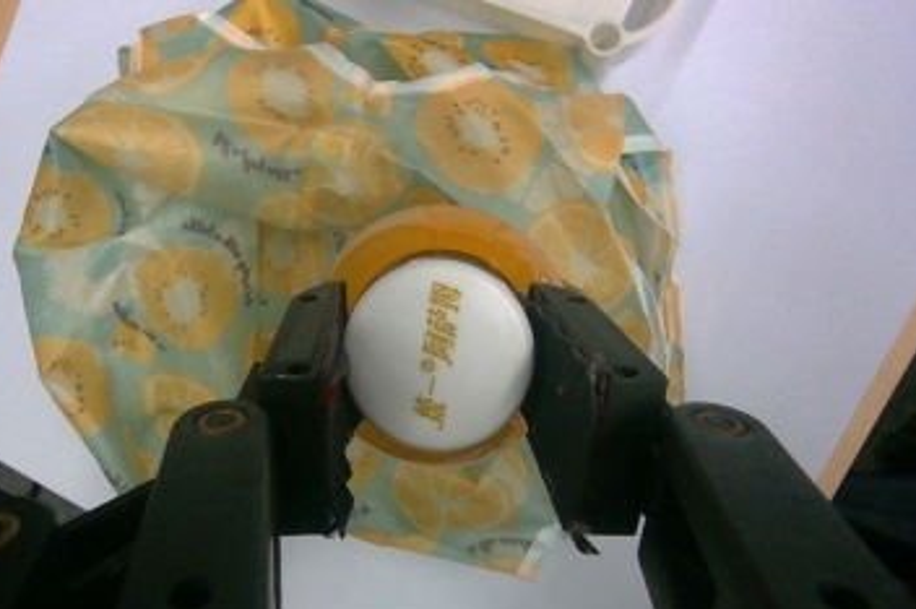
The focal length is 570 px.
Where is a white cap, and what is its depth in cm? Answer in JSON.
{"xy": [441, 344], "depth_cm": 9.5}
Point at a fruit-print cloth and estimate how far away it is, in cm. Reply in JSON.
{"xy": [282, 123], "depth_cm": 22.5}
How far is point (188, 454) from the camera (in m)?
0.067
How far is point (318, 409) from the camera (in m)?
0.077
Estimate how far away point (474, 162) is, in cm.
21.6
